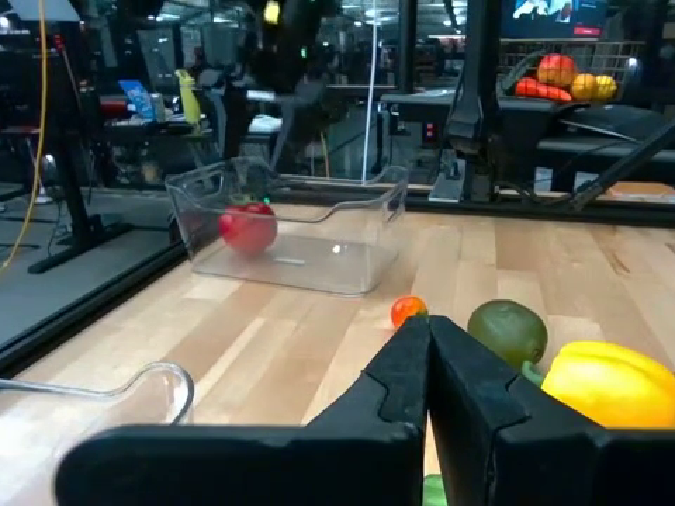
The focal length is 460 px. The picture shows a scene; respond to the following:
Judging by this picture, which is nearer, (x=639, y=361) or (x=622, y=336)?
(x=639, y=361)

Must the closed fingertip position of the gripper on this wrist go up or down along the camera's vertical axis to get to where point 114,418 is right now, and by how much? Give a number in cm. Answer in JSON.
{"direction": "down", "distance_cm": 9.9}

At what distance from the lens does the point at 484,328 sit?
0.363m

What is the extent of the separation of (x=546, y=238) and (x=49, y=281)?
9.120 feet

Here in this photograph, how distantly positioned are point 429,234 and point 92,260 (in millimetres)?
2781

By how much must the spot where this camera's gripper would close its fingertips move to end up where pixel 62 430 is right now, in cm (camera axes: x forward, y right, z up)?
(22.6, -21.1, -10.3)

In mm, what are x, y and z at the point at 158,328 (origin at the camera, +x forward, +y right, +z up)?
(450, -168, -72)

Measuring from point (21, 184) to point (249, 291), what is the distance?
385.7cm

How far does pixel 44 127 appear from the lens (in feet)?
7.456

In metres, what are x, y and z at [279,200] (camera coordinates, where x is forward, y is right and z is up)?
(0.803, -0.098, 0.091)

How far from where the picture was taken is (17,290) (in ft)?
8.519

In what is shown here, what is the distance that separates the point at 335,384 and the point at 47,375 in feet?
0.772

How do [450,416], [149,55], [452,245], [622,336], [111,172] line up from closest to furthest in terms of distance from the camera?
1. [450,416]
2. [622,336]
3. [452,245]
4. [149,55]
5. [111,172]

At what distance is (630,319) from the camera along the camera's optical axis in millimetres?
423

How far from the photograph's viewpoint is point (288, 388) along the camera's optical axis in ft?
1.178

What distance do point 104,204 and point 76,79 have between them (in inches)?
68.49

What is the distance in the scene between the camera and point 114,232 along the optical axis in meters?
3.247

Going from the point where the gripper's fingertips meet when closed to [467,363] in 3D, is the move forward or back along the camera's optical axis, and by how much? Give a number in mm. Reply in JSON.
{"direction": "back", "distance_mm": 31}

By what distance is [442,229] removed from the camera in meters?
0.671

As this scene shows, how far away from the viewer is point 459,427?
0.074m

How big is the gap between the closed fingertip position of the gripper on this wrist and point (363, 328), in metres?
0.331

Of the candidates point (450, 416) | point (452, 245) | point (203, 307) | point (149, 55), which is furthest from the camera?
point (149, 55)

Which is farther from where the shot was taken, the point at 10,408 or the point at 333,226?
the point at 333,226

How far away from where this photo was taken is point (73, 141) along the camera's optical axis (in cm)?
238.2

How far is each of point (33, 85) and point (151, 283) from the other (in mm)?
2200

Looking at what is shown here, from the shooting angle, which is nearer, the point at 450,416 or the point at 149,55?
the point at 450,416

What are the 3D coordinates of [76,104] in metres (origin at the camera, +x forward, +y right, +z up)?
(2.257, -1.207, 0.691)
